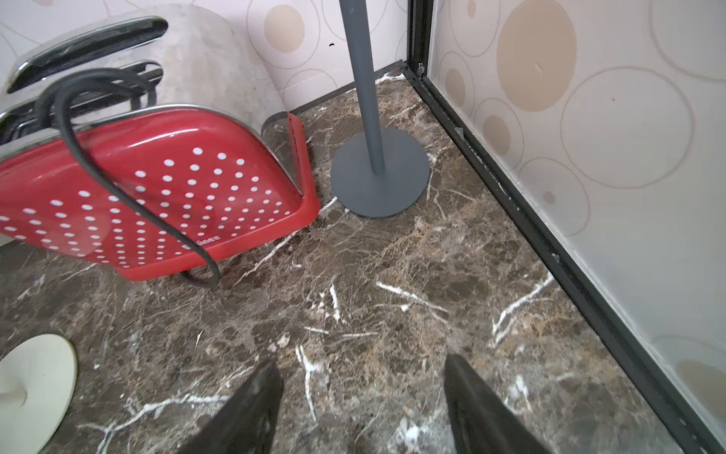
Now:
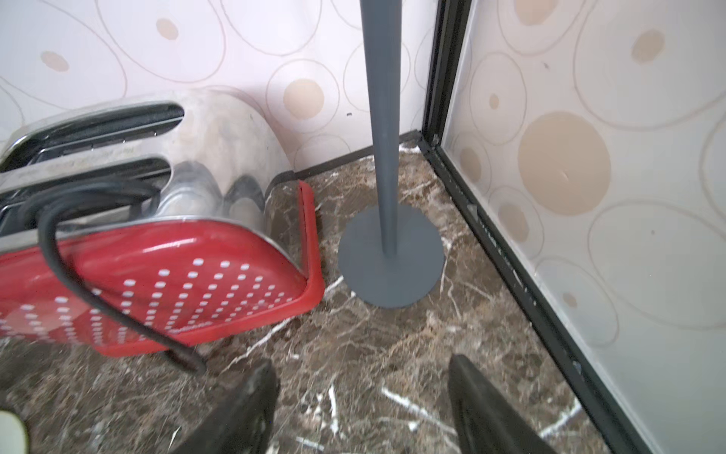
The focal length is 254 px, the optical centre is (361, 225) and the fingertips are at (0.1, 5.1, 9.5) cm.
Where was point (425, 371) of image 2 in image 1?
[415, 264]
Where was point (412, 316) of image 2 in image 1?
[401, 222]
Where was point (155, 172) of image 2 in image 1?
[149, 79]
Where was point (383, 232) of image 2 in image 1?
[369, 148]
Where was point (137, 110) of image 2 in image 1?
[124, 31]
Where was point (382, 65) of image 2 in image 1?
out of view
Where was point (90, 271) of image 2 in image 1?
[106, 161]
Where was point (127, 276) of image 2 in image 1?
[138, 166]
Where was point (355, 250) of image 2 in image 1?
[346, 171]
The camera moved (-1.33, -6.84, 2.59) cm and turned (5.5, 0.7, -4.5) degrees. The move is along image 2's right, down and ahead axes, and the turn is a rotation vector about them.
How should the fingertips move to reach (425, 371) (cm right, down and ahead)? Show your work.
Same point in image 1: (415, 264)
Lens distortion: small, but non-square pixels can throw off triangulation
Estimated depth ≈ 27.4 cm
Right of the camera ≈ 6.9 cm
Down from the camera ≈ 14.7 cm
Offset = (right, down, depth) − fingertips = (6.9, 14.7, 27.4) − (0.1, 5.1, 9.5) = (6.8, 9.6, 17.9) cm
Between the fingers? no
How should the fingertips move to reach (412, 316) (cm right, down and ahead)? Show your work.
Same point in image 1: (401, 222)
Lens distortion: small, but non-square pixels can throw off triangulation
Estimated depth ≈ 30.2 cm
Right of the camera ≈ 6.0 cm
Down from the camera ≈ 10.1 cm
Offset = (right, down, depth) − fingertips = (6.0, 10.1, 30.2) − (0.1, 5.1, 9.5) = (5.9, 5.0, 20.7) cm
Between the fingers? no
